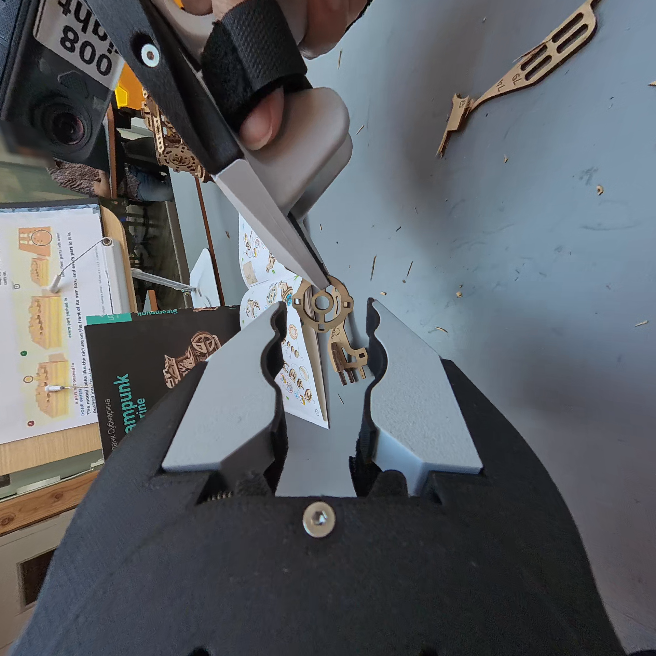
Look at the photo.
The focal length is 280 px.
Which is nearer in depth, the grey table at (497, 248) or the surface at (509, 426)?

surface at (509, 426)

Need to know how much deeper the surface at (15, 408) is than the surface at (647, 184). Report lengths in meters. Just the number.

0.233

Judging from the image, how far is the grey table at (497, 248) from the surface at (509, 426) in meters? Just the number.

0.099

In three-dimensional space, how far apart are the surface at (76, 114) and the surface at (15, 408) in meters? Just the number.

0.371

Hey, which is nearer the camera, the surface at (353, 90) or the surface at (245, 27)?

surface at (245, 27)

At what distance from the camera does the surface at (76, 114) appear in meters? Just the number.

0.143

